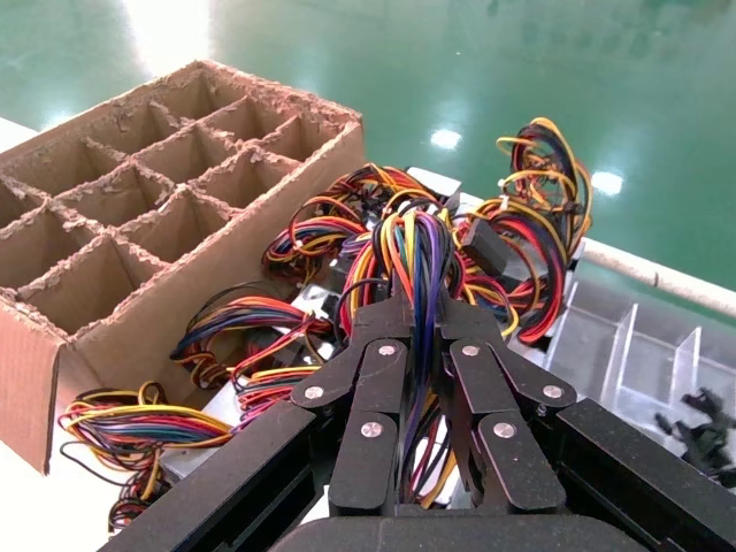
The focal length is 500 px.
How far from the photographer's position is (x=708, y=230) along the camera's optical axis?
0.654m

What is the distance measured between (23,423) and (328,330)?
0.820ft

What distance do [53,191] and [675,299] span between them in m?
0.740

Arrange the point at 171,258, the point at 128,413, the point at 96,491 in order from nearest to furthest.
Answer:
1. the point at 128,413
2. the point at 96,491
3. the point at 171,258

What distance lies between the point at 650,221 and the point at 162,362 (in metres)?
0.622

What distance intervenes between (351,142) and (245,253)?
0.194 meters

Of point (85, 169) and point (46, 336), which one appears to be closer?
point (46, 336)

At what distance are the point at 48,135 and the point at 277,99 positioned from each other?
258mm

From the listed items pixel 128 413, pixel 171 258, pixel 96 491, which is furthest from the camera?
pixel 171 258

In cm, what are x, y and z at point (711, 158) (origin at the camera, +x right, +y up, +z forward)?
(54.4, 18.7, 77.3)

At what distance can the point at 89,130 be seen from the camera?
576 mm

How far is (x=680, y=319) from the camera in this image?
59.6 centimetres

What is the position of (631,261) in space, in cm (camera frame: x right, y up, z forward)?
(32.7, 1.8, 60.9)

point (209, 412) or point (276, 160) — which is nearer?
point (209, 412)

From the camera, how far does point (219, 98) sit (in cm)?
68.5

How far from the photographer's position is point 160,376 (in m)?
0.423

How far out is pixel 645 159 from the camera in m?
0.762

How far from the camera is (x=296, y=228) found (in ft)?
1.505

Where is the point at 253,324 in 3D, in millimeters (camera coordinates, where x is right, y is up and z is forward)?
(-90, -39, 400)

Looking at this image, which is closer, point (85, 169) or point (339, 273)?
point (339, 273)

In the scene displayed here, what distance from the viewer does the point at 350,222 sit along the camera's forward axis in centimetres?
45.5

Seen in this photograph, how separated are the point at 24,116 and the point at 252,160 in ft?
2.219

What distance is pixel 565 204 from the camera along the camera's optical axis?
0.461 m
